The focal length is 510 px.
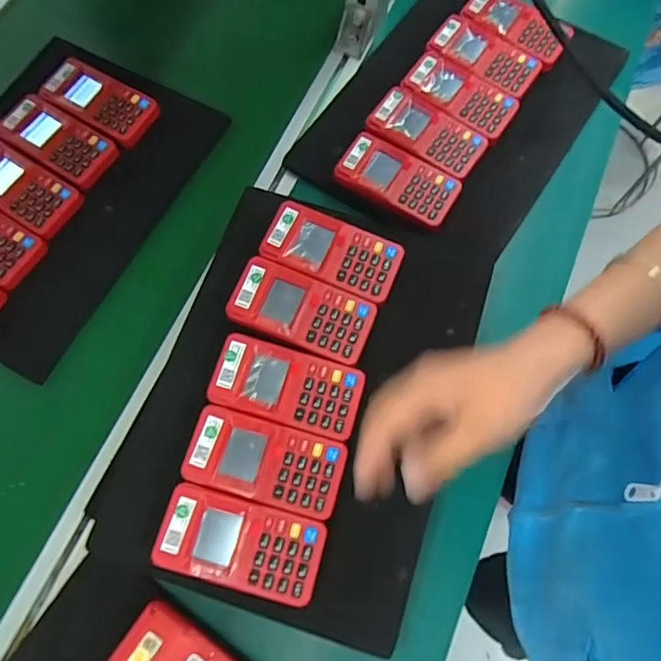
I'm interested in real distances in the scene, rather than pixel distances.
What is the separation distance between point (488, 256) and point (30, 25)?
0.730 metres

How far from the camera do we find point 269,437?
1.350ft

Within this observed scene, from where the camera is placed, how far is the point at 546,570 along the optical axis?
0.423 meters

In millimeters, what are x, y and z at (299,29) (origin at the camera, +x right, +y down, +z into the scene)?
(-49, -470, 802)

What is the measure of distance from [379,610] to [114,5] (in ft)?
2.963

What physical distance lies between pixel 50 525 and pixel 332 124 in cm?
68.0

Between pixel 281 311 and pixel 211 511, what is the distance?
0.556 feet

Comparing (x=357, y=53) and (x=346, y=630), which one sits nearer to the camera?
(x=346, y=630)

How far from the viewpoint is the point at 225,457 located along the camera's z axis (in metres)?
0.404

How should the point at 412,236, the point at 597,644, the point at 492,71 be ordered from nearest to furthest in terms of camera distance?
the point at 597,644, the point at 412,236, the point at 492,71

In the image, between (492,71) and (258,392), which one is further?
(492,71)

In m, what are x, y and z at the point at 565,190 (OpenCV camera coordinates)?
(0.232, -0.138, 0.506)

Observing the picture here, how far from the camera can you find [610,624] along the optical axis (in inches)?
12.31

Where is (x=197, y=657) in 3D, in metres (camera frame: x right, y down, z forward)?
(-0.101, 0.248, 0.390)

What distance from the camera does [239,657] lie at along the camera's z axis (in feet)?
1.320

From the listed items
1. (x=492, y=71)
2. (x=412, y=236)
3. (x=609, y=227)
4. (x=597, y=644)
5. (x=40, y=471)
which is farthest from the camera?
(x=609, y=227)

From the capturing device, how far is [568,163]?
50.9 cm

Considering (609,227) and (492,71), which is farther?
(609,227)

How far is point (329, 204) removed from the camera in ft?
1.800

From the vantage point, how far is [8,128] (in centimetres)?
54.8

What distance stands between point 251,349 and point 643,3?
2.973 ft

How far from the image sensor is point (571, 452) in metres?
0.440

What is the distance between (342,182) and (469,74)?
186 mm
